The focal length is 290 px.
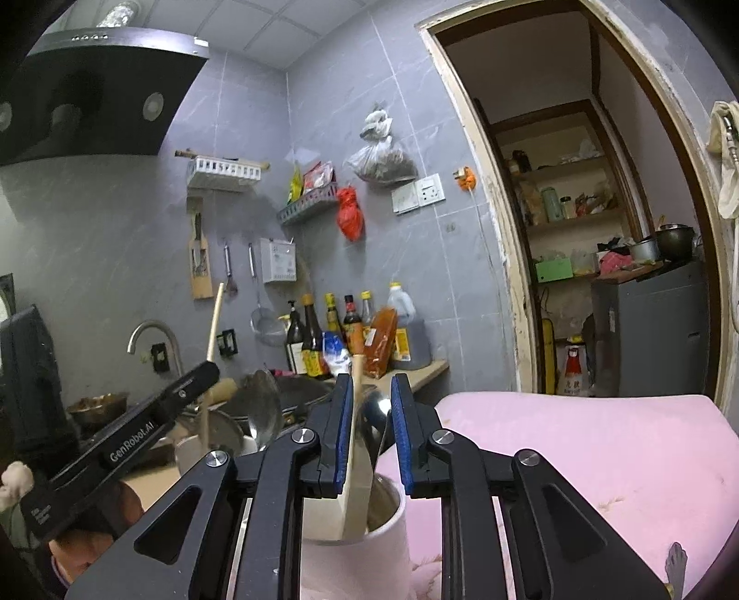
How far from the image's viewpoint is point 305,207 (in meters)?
0.95

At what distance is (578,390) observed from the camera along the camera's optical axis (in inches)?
48.98

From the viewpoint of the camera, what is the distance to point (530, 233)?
170.5cm

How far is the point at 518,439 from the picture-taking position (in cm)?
28.8

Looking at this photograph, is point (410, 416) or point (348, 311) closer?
point (410, 416)

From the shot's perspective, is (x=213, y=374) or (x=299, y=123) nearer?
(x=213, y=374)

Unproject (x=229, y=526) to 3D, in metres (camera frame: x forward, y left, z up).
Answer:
(0.053, 0.037, -0.059)

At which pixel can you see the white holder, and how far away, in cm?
(360, 549), 7.4 cm

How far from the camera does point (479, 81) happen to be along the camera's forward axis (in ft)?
4.53

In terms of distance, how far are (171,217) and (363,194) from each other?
652 mm

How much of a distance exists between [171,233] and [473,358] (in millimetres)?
990

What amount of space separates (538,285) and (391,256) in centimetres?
131.1

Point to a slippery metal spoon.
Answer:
(377, 409)

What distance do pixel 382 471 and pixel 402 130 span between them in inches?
36.62

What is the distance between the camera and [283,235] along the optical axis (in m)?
1.07

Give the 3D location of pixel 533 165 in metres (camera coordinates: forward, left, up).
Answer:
(1.595, -1.196, 1.027)

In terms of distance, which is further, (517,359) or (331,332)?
(331,332)

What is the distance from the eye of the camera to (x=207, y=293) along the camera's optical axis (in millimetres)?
792

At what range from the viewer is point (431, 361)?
32.71 inches
